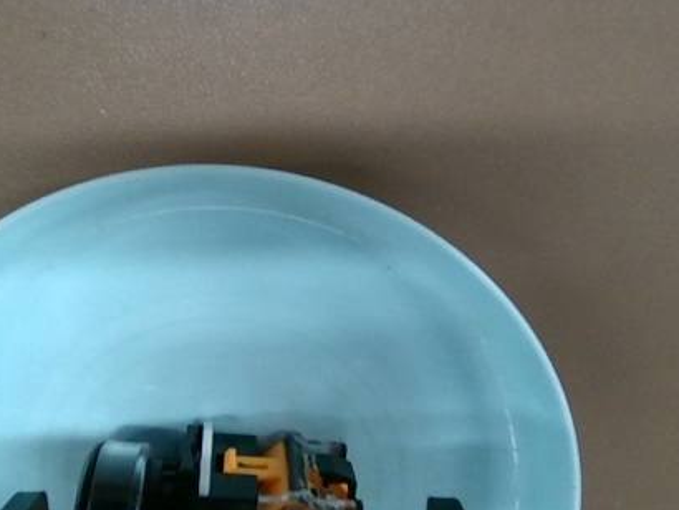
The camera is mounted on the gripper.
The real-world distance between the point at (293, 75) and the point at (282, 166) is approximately 22 mm.
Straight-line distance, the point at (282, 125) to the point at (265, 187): 19 mm.
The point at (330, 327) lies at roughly 166 mm from the camera.
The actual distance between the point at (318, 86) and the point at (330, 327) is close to 60 mm.
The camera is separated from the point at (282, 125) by 156 mm.
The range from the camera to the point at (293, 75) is 154 mm.
